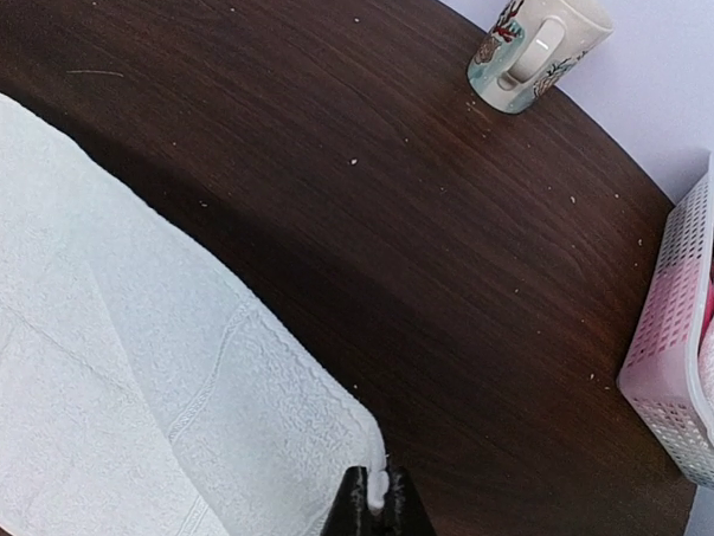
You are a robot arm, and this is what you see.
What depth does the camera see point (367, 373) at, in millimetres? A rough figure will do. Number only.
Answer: 243
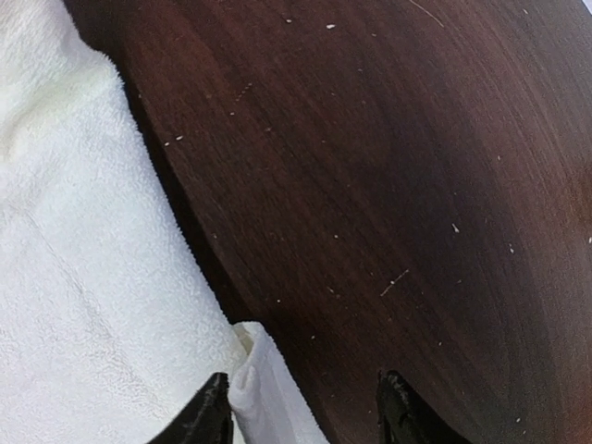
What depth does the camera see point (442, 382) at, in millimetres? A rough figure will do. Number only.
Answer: 142
